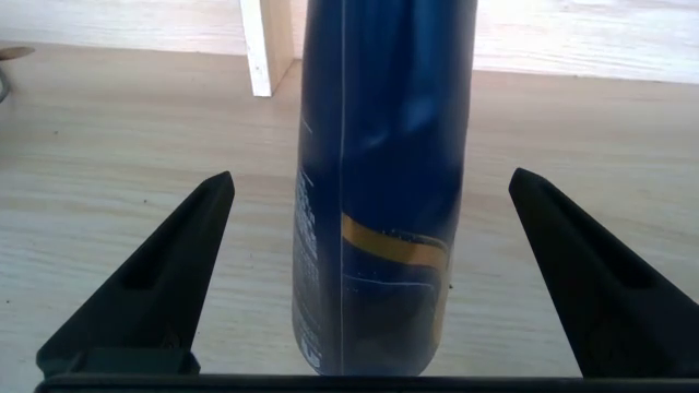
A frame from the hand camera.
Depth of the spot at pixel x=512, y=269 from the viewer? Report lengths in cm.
approx. 20.2 cm
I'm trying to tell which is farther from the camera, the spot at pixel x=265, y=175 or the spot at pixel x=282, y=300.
the spot at pixel x=265, y=175
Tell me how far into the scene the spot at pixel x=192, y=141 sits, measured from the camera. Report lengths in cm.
approx. 29.4 cm
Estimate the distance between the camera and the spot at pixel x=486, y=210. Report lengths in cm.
approx. 23.5 cm
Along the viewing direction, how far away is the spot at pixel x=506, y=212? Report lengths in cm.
approx. 23.5 cm
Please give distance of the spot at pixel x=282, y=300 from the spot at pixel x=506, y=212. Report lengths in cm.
approx. 15.4 cm
